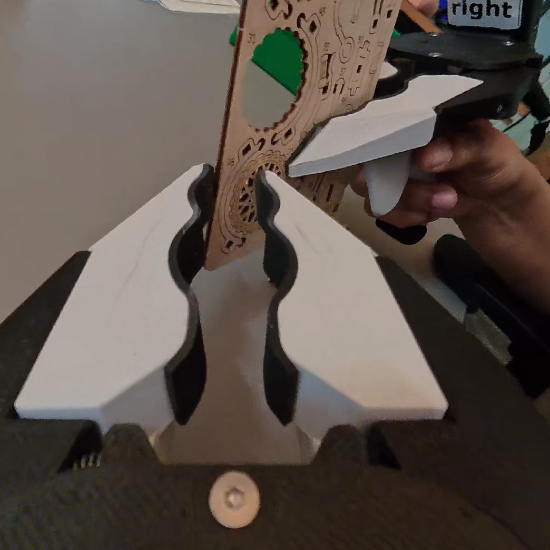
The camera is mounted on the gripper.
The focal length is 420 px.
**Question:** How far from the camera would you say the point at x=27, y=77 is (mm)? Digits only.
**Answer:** 238

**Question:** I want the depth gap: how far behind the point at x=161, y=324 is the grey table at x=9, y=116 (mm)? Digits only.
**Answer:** 136

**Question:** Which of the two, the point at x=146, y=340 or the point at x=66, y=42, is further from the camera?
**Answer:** point at x=66, y=42

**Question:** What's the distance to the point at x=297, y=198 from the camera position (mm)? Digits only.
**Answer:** 114

